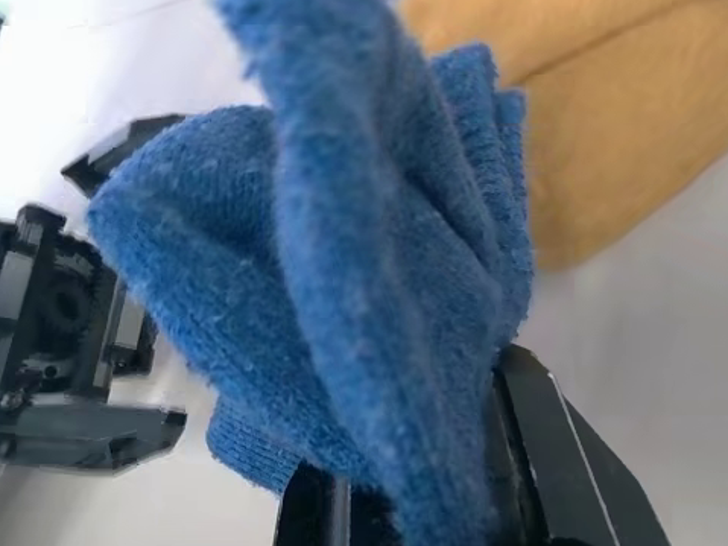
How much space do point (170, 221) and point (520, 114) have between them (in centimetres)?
6.4

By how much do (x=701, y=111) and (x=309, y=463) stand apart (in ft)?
0.502

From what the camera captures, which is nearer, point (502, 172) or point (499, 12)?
point (502, 172)

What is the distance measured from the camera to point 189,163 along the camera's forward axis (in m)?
0.065

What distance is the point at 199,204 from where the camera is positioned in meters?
0.065

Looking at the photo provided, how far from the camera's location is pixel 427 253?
6.8 centimetres

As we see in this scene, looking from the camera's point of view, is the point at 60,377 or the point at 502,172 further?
the point at 60,377

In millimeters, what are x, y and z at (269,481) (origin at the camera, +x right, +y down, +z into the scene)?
(-12, 26, 73)

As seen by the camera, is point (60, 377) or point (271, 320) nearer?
point (271, 320)

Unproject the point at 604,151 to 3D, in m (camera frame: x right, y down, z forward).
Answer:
(0.069, -0.035, 0.172)

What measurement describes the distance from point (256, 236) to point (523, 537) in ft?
0.138

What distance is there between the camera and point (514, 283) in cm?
8.4

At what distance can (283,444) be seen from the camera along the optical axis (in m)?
0.064

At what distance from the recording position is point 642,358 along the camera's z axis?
15.1 centimetres

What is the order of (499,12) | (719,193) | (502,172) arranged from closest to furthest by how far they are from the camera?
(502,172) < (719,193) < (499,12)

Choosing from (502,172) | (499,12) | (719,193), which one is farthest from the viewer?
(499,12)

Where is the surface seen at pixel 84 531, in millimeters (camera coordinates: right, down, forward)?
(-112, 103, 236)

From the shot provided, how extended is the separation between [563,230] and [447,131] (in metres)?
0.107

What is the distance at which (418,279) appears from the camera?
66mm

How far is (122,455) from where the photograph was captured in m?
0.155

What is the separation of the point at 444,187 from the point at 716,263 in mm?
111

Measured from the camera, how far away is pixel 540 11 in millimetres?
202

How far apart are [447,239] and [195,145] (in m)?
0.030
